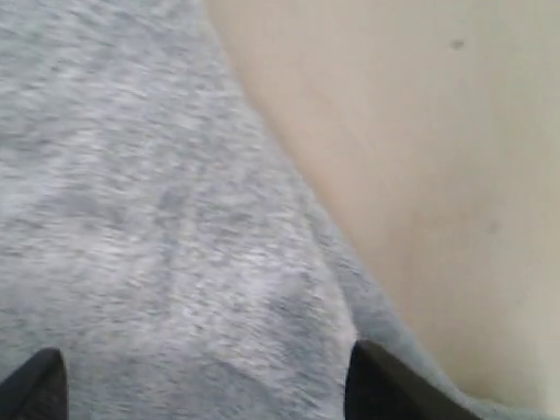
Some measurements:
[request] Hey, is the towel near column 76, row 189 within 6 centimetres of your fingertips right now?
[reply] no
